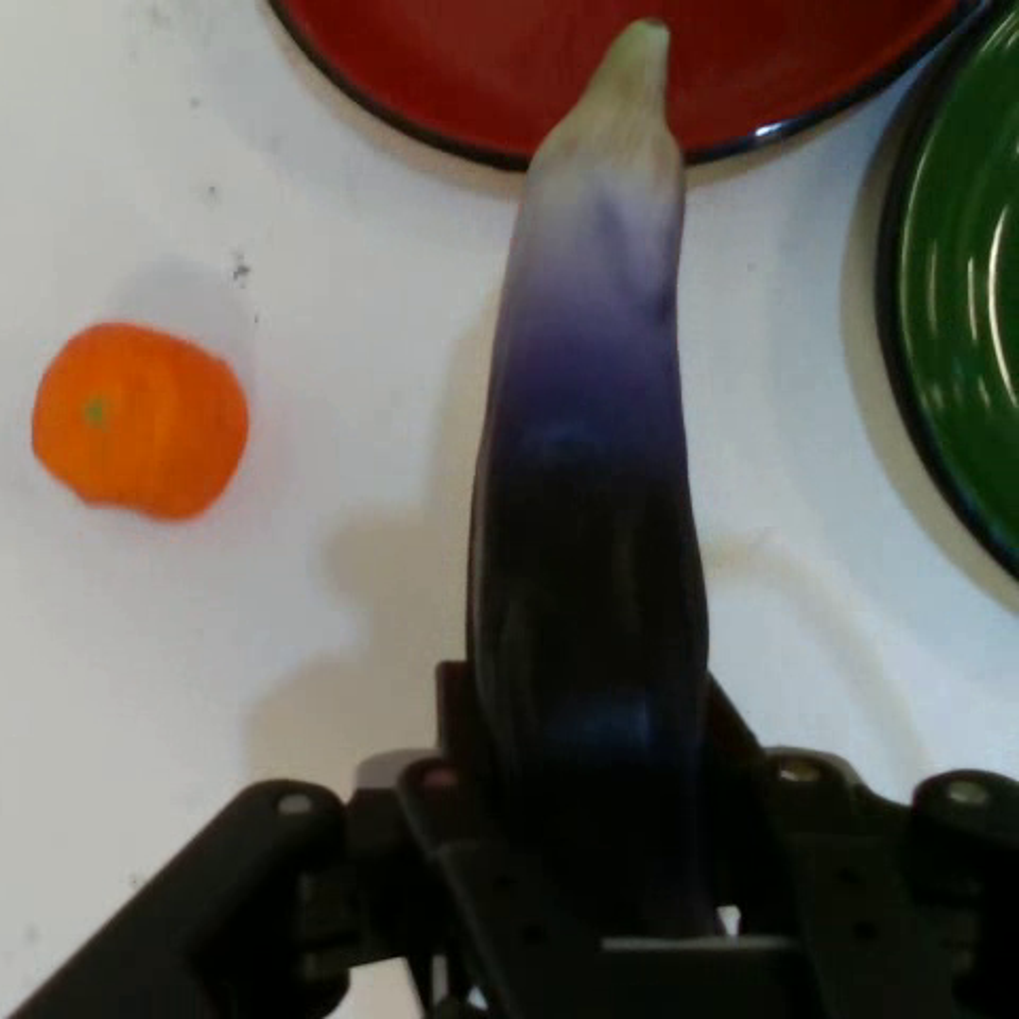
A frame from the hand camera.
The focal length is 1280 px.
Would you say the small orange fruit is wider than 100 mm?
1. No
2. Yes
1

Where along the depth axis is the small orange fruit, counting from the camera?
1. 568 mm
2. 379 mm
3. 253 mm
4. 169 mm
2

